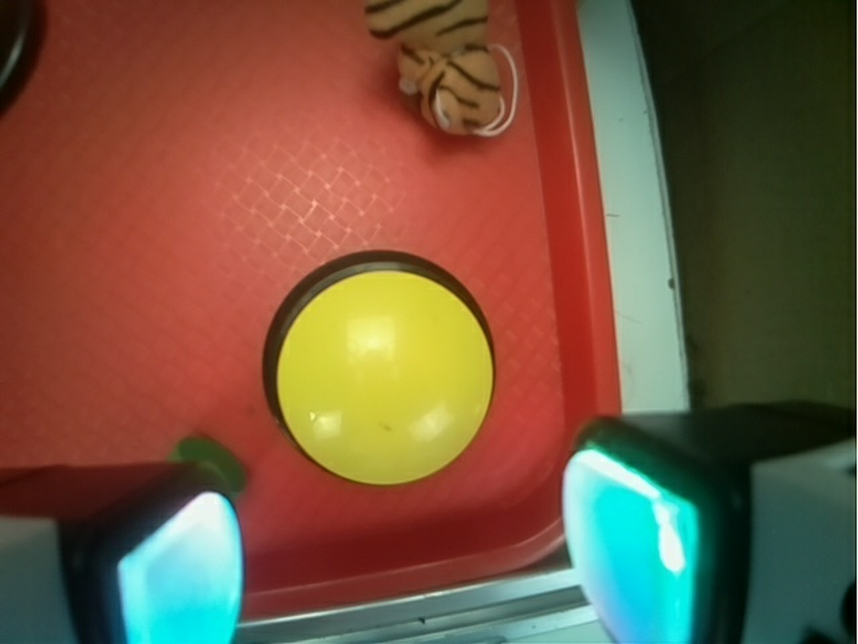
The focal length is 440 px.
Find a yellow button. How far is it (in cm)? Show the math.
Pixel: (385, 365)
Endpoints: (276, 377), (492, 377)
Span in pixels = 492 − 276 = 216 px
Actual span ≈ 6.9 cm
Distance = focal length × actual span / span in pixels = 440 × 6.9 / 216 = 14.1 cm
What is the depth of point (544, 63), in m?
0.168
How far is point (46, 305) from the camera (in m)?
0.159
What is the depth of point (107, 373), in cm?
16.3
